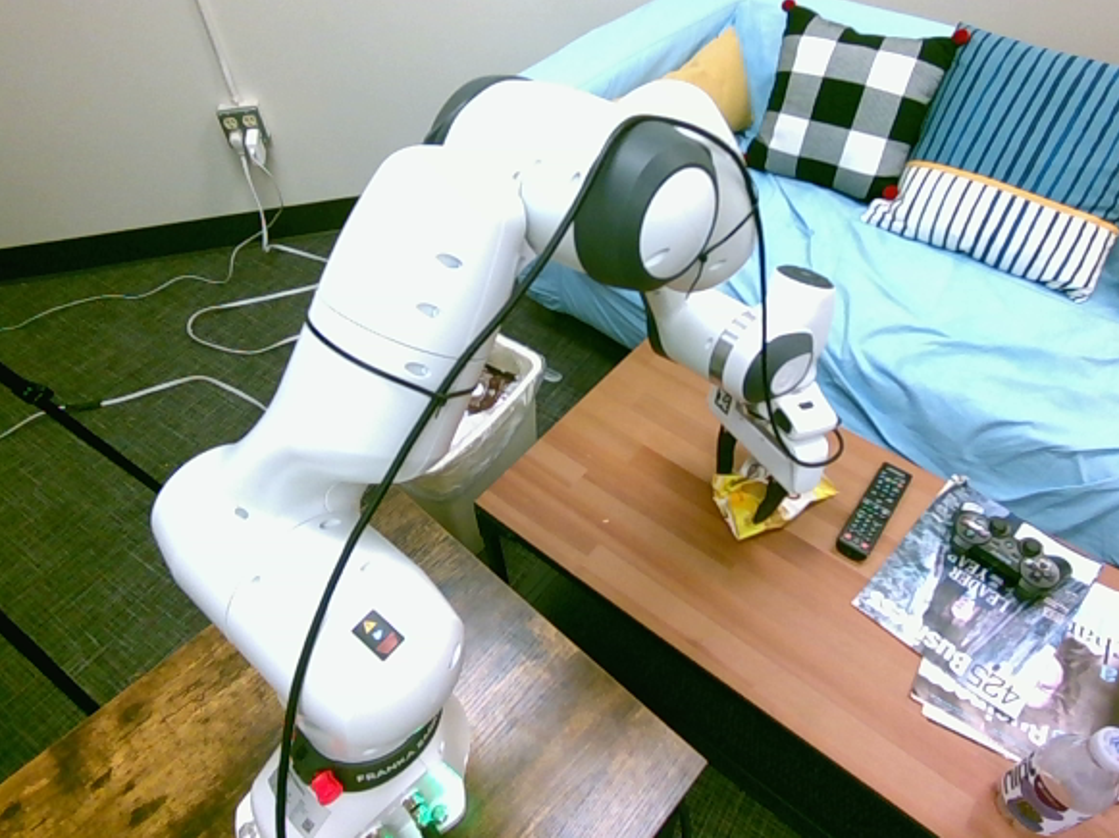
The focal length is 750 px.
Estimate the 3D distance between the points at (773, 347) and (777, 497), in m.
0.260
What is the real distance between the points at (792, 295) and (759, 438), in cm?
21.1
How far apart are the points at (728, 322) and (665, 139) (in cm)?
39.8
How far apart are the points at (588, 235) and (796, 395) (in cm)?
52.6
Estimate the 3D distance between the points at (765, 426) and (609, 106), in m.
0.566
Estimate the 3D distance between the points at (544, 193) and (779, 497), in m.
0.633
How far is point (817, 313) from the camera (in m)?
0.830
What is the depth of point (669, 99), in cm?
52.6
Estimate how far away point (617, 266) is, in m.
0.435
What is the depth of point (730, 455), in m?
1.030
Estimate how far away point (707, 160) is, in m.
0.443
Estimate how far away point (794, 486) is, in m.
0.895
